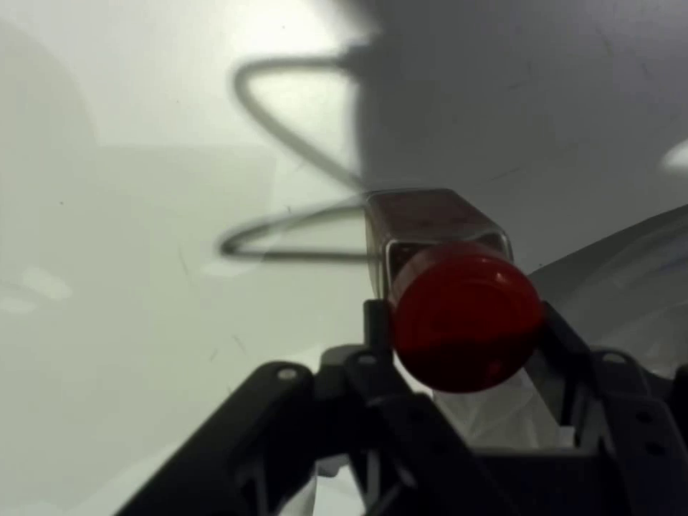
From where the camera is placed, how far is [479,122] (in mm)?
242

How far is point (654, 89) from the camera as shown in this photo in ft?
0.758

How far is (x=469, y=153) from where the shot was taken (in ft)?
0.811

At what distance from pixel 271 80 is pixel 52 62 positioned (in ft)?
0.331

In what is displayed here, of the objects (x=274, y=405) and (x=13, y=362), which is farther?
(x=13, y=362)

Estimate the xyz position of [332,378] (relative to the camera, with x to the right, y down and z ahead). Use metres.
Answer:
(-0.003, 0.029, 0.125)

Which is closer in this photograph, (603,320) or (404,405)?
(404,405)

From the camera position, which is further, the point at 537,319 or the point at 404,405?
the point at 537,319

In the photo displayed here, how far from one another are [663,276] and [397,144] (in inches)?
5.02

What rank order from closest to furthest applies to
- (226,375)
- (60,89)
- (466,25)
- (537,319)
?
(537,319), (466,25), (60,89), (226,375)

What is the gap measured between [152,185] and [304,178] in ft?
0.250

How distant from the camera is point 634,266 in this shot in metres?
0.228

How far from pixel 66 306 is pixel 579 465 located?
0.913ft

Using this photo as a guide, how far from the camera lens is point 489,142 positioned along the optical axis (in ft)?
0.803

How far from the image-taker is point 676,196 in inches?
9.68

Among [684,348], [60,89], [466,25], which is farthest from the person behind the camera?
[60,89]

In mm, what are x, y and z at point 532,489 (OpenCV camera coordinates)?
(31, 38, 86)

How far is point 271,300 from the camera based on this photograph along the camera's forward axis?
11.01 inches

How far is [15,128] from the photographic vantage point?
0.259m

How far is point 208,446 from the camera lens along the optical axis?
0.095 metres

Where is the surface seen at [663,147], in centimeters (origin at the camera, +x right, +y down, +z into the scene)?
(14.9, -5.1, 23.9)

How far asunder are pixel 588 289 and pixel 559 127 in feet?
0.248
